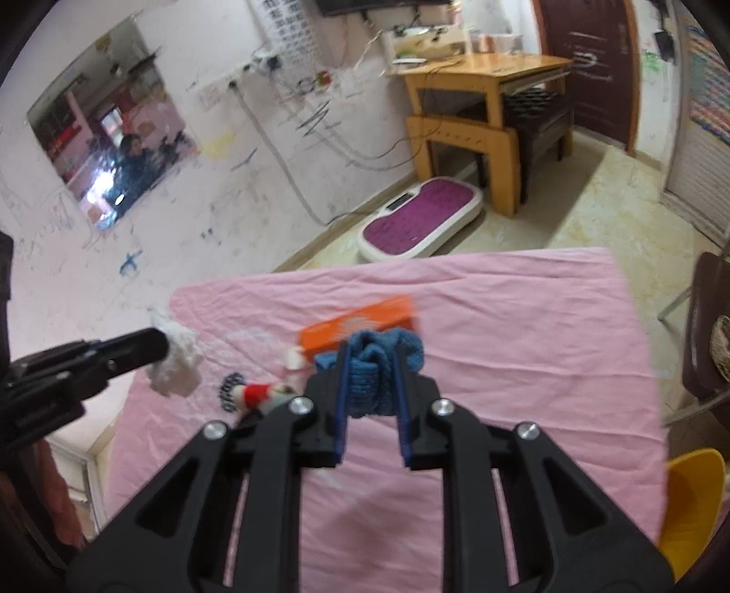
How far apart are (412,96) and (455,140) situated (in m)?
0.342

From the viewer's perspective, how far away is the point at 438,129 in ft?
4.131

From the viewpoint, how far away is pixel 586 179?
4.295ft

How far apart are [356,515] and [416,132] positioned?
5.333 feet

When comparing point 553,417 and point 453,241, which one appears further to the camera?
point 453,241

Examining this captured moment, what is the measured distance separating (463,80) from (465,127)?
9.81 inches

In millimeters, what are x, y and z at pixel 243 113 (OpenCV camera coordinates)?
(-524, -725, 921)

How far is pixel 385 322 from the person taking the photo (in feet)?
0.664

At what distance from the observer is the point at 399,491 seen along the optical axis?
0.144 m

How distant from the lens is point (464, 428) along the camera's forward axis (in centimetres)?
7.0

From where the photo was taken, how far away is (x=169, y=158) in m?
0.826

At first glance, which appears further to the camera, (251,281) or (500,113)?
(500,113)

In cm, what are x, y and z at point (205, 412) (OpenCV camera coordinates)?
(-16.0, 12.1, 21.9)

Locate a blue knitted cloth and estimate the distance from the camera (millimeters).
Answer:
(378, 360), 113 millimeters

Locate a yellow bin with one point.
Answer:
[693,501]

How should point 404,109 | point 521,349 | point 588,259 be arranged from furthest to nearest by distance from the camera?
point 404,109 > point 588,259 > point 521,349

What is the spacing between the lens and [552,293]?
19.6 centimetres

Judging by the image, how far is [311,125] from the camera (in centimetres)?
112.4

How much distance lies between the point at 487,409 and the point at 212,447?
0.163 m
